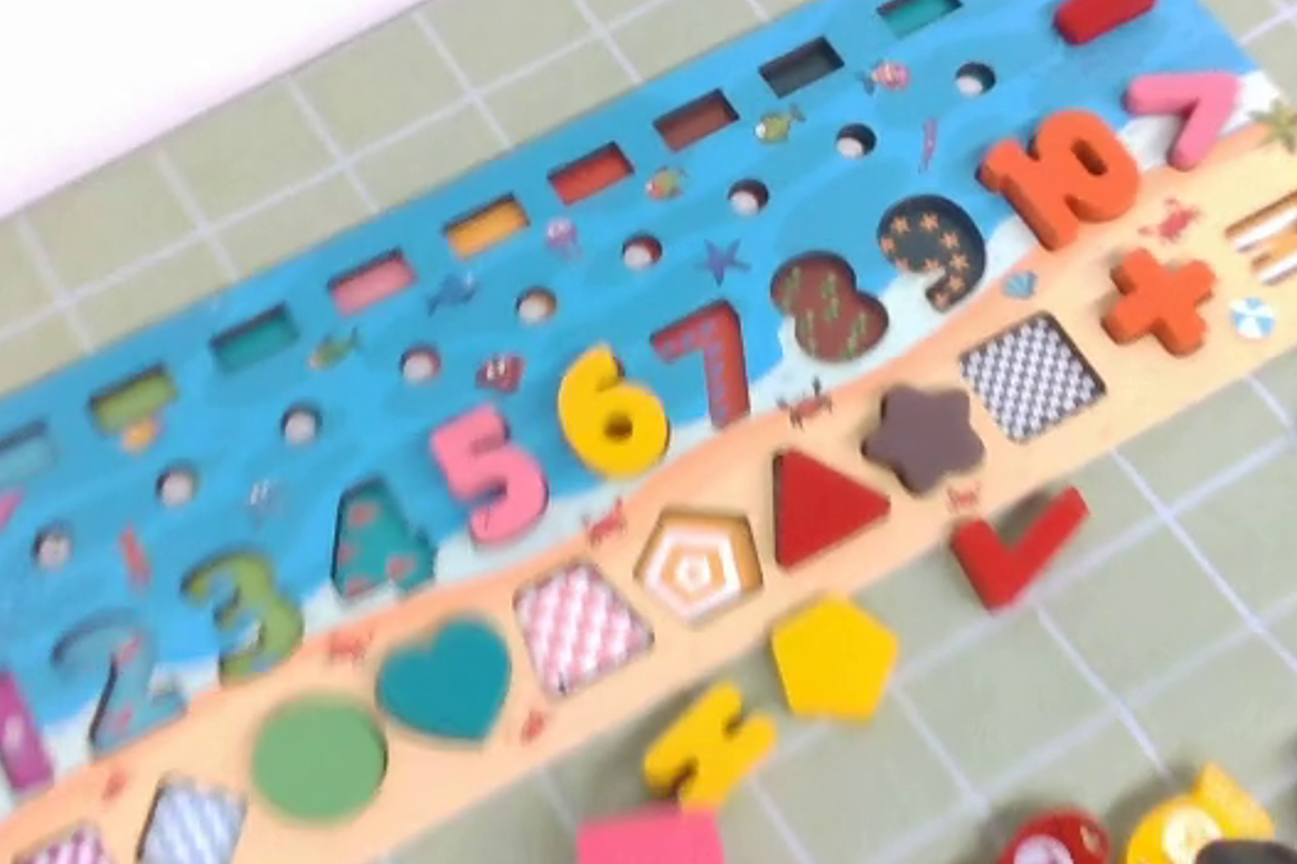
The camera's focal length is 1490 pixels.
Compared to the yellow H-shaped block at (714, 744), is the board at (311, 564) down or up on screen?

Up.

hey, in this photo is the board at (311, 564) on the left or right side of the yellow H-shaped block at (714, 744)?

Left.

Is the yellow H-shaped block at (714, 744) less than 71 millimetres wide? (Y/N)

Y.

